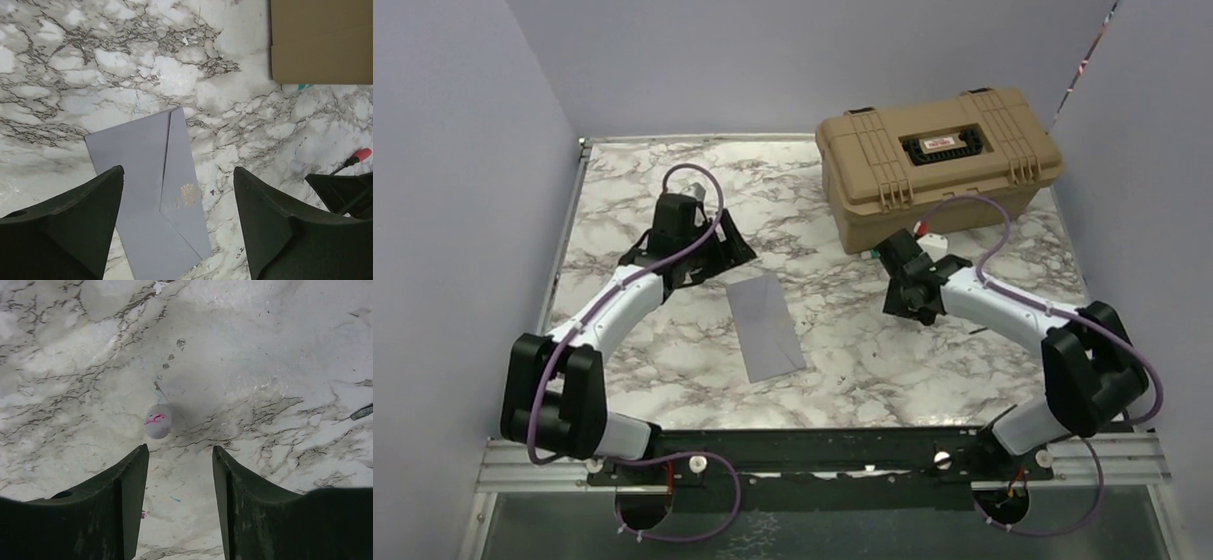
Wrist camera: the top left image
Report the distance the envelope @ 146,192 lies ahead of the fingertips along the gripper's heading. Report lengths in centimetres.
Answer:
4.3 cm
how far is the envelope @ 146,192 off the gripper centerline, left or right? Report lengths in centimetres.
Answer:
4.1 cm to the left
